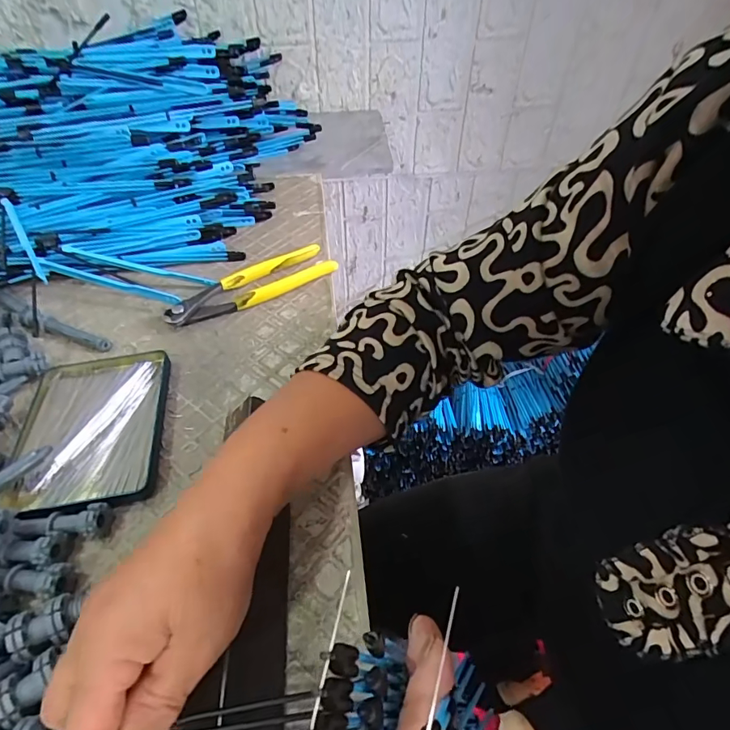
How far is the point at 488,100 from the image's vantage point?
0.711 m

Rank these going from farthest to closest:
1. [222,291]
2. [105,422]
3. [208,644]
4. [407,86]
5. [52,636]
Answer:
1. [407,86]
2. [222,291]
3. [105,422]
4. [52,636]
5. [208,644]

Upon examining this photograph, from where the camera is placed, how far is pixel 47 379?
361 millimetres

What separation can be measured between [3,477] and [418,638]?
0.901 ft

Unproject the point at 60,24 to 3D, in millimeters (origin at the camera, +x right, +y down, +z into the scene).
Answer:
(-413, -461, 617)

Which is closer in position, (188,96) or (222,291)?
(222,291)

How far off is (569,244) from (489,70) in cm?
58.4

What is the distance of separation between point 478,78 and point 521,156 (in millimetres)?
153

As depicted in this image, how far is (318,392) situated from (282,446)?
0.042 metres

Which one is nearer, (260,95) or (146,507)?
(146,507)

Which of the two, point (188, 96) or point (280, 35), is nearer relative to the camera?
point (188, 96)

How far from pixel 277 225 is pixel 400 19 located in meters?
0.352

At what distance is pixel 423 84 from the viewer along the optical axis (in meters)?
0.687

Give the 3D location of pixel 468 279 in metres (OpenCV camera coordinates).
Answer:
(0.064, -0.053, 0.283)

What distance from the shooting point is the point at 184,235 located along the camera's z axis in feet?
1.488

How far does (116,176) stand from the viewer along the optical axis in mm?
452

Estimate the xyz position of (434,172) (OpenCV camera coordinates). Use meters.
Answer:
(0.119, -0.332, 0.786)

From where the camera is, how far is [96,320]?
0.422 meters

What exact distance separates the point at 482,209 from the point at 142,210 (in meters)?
0.614

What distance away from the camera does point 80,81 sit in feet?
1.579

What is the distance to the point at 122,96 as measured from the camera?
18.99 inches

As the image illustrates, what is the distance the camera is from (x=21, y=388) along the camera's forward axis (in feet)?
1.193

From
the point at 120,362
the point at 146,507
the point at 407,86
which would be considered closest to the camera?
the point at 146,507
